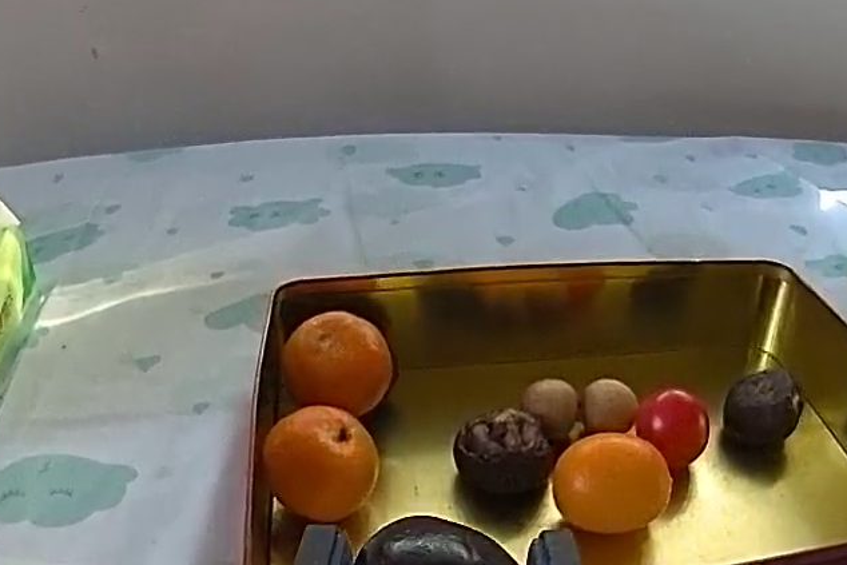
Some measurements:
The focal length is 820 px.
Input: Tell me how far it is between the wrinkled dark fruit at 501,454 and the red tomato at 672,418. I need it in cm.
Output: 6.8cm
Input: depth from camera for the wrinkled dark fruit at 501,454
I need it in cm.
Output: 29.2cm
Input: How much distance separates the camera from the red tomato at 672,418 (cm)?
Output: 30.3cm
